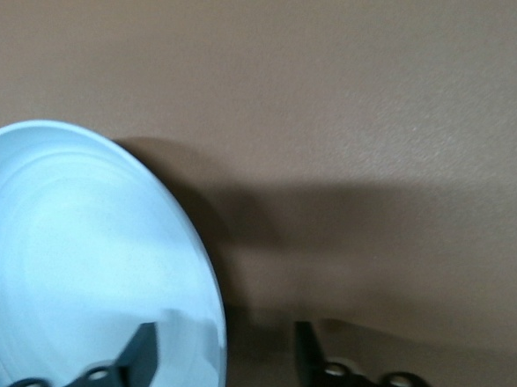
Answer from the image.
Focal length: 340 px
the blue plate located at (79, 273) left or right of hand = left
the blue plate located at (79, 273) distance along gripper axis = 4.0 cm
